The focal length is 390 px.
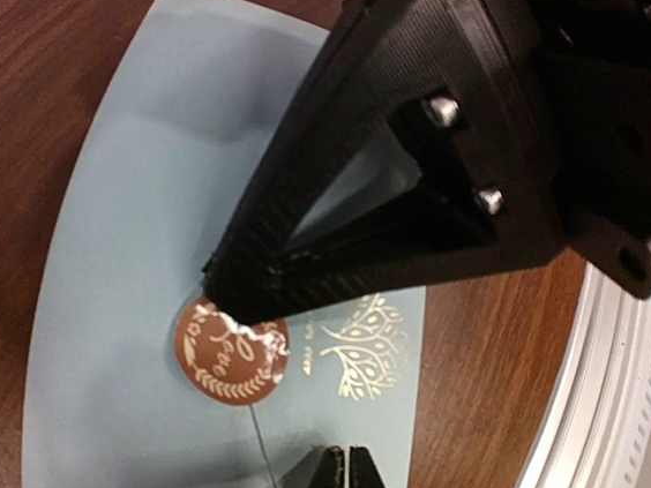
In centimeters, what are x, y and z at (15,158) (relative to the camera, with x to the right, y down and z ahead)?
(-8.5, -2.4, 8.2)

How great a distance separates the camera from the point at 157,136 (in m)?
0.10

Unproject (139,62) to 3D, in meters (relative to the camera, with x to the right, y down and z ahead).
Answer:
(-0.057, -0.056, 0.101)

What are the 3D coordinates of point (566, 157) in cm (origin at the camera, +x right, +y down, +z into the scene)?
(4.7, -1.8, 6.5)

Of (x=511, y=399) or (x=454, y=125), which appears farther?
(x=511, y=399)

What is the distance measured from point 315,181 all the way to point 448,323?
0.264ft

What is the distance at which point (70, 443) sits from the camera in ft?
0.23

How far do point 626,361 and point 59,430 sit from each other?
0.26 meters

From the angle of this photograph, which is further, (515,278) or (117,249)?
(515,278)

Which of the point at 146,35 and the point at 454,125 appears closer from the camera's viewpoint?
the point at 454,125

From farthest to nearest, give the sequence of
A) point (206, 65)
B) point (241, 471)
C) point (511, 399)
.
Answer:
point (511, 399)
point (206, 65)
point (241, 471)

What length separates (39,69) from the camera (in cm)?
8.8

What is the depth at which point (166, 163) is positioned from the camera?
0.324 ft

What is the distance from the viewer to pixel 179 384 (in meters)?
0.09

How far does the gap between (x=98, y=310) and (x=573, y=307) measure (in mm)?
191

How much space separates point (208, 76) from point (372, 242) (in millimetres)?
73

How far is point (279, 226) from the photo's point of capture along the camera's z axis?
76 millimetres

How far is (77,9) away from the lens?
96 millimetres

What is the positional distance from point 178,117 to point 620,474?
276mm

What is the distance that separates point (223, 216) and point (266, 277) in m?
0.03

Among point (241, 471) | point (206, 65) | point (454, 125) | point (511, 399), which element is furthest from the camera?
point (511, 399)

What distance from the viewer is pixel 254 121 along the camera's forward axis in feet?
0.37

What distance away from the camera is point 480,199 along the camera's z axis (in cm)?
7.0
